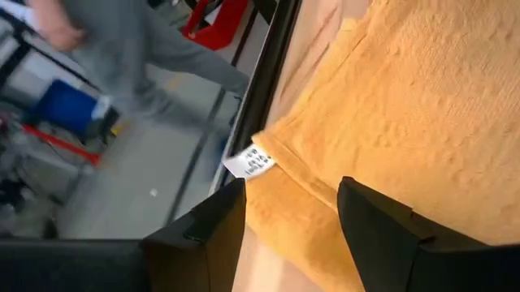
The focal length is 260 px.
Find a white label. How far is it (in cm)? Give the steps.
Position in the image: (253, 161)
Edge pixels: (229, 170), (268, 154)
Span in pixels = sqrt((268 - 229)^2 + (170 - 154)^2) = 42 px
Real span: about 3.7 cm
Depth = focal length * real span / span in pixels = 260 * 3.7 / 42 = 22.9 cm
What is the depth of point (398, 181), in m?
0.165
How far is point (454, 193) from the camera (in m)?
0.146
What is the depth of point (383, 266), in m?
0.071
